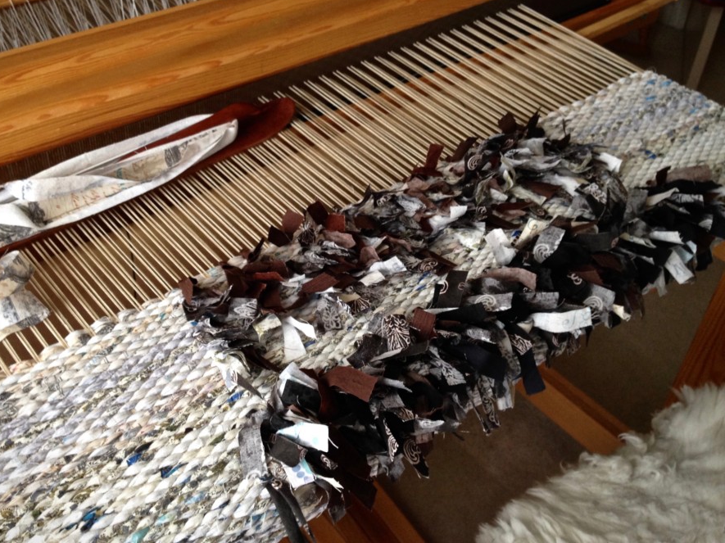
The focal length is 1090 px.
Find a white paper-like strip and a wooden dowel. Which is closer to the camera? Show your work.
White paper-like strip: at (562, 320), depth: about 99.0 cm
Wooden dowel: at (627, 15), depth: about 145.2 cm
Comparison: 99.0 < 145.2
Answer: white paper-like strip
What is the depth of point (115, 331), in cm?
100.8
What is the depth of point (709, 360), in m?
1.337
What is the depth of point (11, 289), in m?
1.032
